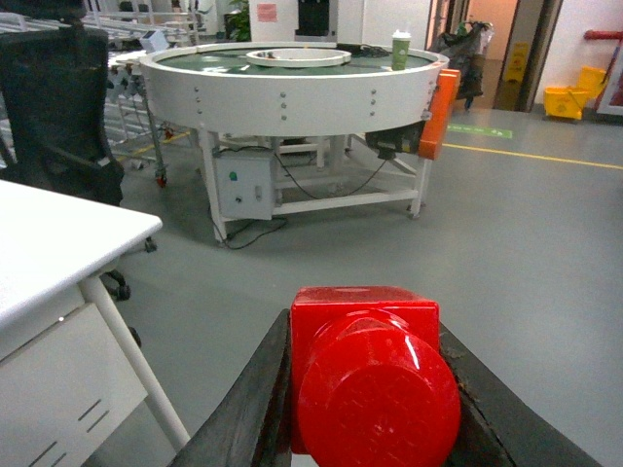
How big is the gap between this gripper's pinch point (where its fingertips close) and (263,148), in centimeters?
186.6

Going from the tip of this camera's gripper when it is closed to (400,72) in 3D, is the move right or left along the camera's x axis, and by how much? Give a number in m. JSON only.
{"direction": "right", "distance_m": 0.352}

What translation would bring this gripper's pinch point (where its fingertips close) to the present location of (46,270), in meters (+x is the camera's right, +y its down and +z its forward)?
(-0.398, 0.017, 0.461)

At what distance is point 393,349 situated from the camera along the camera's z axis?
0.066 metres

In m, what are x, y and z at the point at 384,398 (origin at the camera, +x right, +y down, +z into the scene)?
(0.011, 0.025, 0.063)

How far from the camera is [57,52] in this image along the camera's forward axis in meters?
1.260

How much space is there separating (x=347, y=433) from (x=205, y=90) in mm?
1739

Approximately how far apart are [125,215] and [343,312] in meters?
0.709

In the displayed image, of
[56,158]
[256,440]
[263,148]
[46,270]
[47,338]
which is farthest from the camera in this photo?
[263,148]

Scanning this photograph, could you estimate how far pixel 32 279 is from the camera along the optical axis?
54.4 cm

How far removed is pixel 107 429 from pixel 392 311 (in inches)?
35.42

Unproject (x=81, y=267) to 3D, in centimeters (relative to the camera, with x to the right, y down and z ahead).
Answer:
(-34.6, 3.6, 57.6)

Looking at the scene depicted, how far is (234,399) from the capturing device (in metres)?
0.069

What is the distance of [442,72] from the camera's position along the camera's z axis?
1.892 metres

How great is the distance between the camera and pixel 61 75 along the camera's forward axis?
1311mm

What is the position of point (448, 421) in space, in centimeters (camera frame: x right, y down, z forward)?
(2.2, 3.0, 6.4)

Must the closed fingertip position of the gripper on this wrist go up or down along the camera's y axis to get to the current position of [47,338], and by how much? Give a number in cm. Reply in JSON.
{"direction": "down", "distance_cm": 14.1}

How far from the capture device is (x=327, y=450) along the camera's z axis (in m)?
0.064

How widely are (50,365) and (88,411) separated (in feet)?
0.422

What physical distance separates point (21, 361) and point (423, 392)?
78.4 centimetres

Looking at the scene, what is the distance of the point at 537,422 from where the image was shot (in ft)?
0.214

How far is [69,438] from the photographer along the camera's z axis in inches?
28.52

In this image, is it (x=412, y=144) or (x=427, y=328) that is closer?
(x=427, y=328)

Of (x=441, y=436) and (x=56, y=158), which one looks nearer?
(x=441, y=436)

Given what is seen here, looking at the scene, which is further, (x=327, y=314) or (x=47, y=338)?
(x=47, y=338)

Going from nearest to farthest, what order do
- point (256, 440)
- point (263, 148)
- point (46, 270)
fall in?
1. point (256, 440)
2. point (46, 270)
3. point (263, 148)

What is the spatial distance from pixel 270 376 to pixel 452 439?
33 mm
